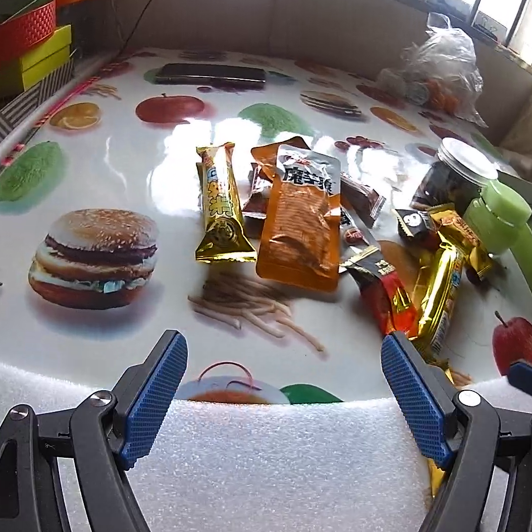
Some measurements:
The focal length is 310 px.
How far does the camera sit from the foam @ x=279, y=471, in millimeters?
From the viewpoint of this photo, the foam @ x=279, y=471 is 121 millimeters away.
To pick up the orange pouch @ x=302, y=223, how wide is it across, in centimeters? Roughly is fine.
The estimated width of the orange pouch @ x=302, y=223 is 5 centimeters.
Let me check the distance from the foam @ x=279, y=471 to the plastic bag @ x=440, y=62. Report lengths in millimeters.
Going straight from the foam @ x=279, y=471 to the plastic bag @ x=440, y=62 covers 646 millimeters.
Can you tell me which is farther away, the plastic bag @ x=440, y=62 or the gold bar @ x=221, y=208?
Measured from the camera, the farther of the plastic bag @ x=440, y=62 and the gold bar @ x=221, y=208 is the plastic bag.
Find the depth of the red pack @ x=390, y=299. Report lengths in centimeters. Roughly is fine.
The range from the camera to the red pack @ x=390, y=299 is 18 centimeters.
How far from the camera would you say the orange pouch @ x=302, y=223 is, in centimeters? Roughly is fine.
Looking through the camera, the orange pouch @ x=302, y=223 is about 21 centimeters away.
